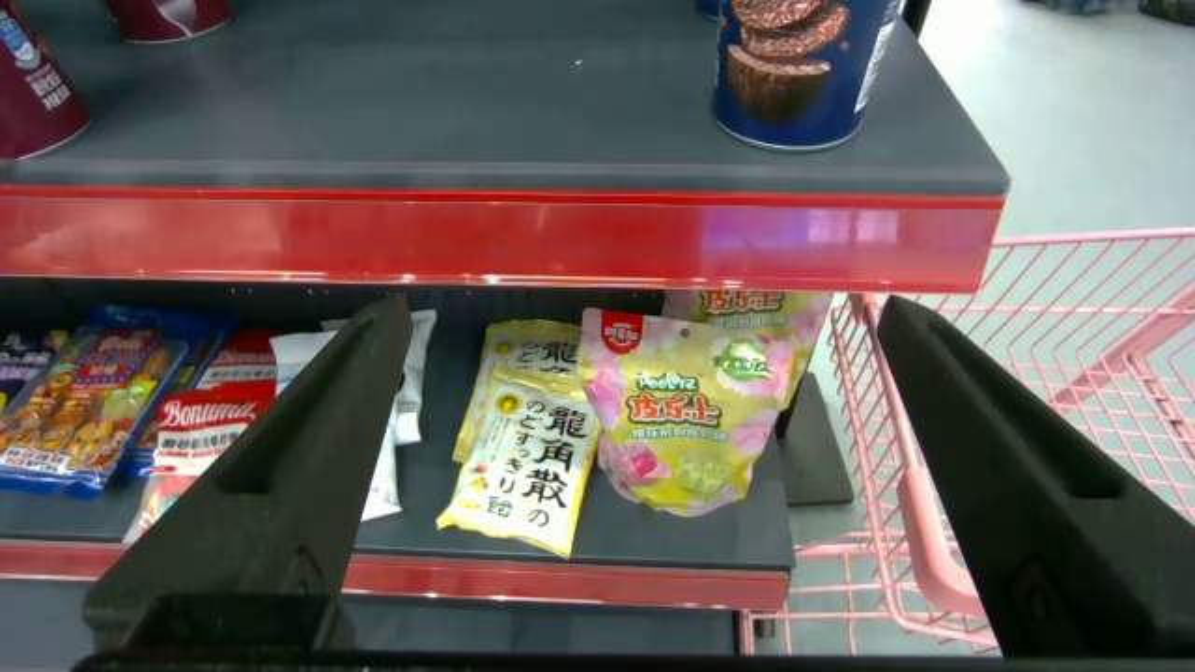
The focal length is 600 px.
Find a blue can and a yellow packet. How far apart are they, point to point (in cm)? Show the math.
Blue can: pixel (803, 47), depth ~ 22.6 cm
Yellow packet: pixel (525, 469), depth ~ 59.5 cm
Offset across the image ~ 28.2 cm
Depth offset = 59.5 - 22.6 = 36.9 cm
Distance = sqrt(offset across the image**2 + depth offset**2) = sqrt(28.2**2 + 36.9**2) = 46.4 cm
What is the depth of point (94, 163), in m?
0.253
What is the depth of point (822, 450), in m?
1.234
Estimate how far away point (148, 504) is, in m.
0.584
